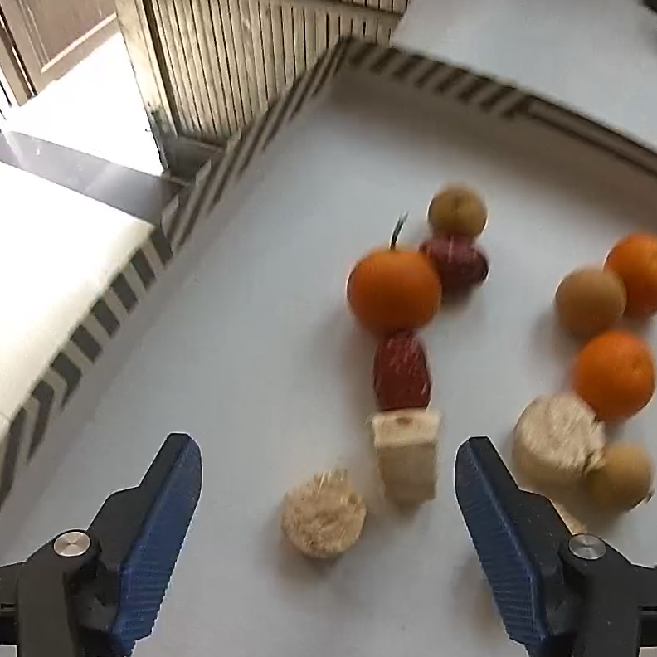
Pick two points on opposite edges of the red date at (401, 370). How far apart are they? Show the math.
Real size ≈ 1.9 cm
Opposite edges: (372, 374), (429, 368)
Apparent size = √((429 − 372)² + (374 − 368)²) = 57 px
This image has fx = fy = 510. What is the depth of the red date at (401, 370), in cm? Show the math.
Depth = focal length × real size ÷ apparent size = 510 × 1.9 ÷ 57 = 17.0 cm
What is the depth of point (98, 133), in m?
1.415
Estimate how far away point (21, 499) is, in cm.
14.5
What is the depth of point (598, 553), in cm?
7.2
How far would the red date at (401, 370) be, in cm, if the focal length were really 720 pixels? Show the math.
Depth = focal length × real size ÷ apparent size = 720 × 1.9 ÷ 57 = 24.0 cm
